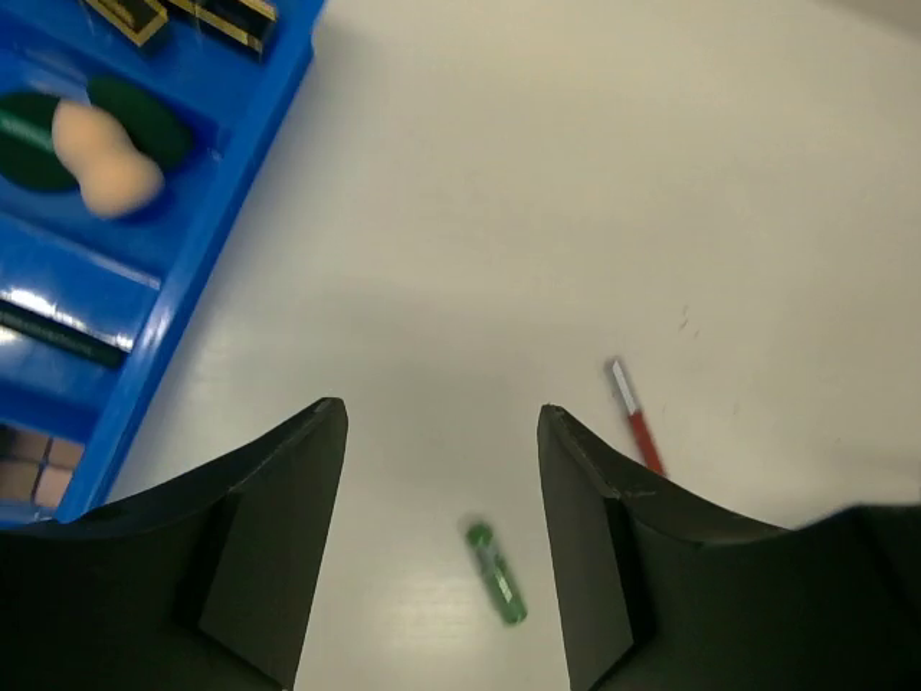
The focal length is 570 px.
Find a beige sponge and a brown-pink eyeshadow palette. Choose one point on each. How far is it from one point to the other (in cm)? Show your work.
Beige sponge: pixel (120, 180), depth: about 27.3 cm
Brown-pink eyeshadow palette: pixel (39, 461), depth: about 28.8 cm
Gap across the image: about 14.9 cm
Depth gap = 28.8 - 27.3 = 1.5 cm
Straight-line distance = sqrt(gap across the image^2 + depth gap^2) = sqrt(14.9^2 + 1.5^2) = 15.0 cm
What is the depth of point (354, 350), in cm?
35.2
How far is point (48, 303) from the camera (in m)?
0.294
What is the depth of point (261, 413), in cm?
33.4
